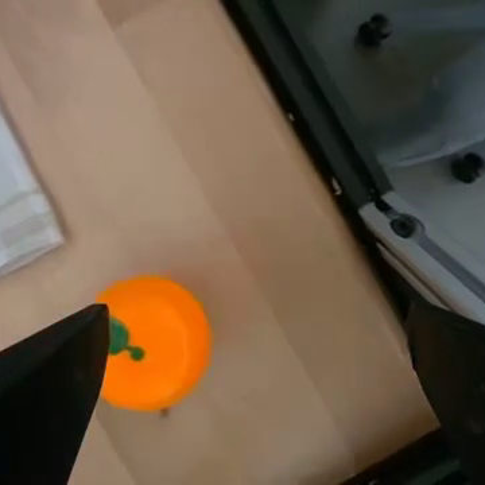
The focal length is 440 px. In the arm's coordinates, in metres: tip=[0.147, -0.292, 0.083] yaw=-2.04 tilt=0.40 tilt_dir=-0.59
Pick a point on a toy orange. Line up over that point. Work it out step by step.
Toy orange: pixel (159, 328)
Going straight down, the gripper lands at: (222, 300)
Error right in the image ≈ -0.025 m
Error up in the image ≈ -0.006 m
Image right, in the arm's axes = (cos(yaw), sin(yaw)) = (cos(-2.04), sin(-2.04)) = (-0.452, -0.892)
Image up, in the arm's axes = (-sin(yaw), cos(yaw)) = (0.892, -0.452)
Move = error right * image right + error up * image up = -0.025 * (-0.452, -0.892) + (-0.006) * (0.892, -0.452) = (0.006, 0.025) m
Goal = tip + move = (0.147, -0.292) + (0.006, 0.025) = (0.153, -0.267) m
Length of the move = sqrt(0.006^2 + 0.025^2) = 0.026 m
Already lined up (within 0.02 m)? 0.026 >= 0.02, so no
